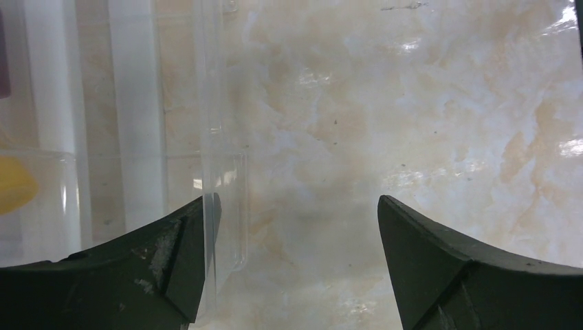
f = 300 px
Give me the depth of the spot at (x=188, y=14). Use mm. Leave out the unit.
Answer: 183
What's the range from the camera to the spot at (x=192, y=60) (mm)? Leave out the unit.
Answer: 185
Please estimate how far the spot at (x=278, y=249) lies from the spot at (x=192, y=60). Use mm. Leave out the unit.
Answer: 130
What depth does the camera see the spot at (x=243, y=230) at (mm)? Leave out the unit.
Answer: 191
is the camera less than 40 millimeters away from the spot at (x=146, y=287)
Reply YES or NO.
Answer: NO
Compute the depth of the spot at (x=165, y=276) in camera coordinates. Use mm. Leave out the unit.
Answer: 90
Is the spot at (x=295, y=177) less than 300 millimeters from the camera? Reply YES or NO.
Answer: YES
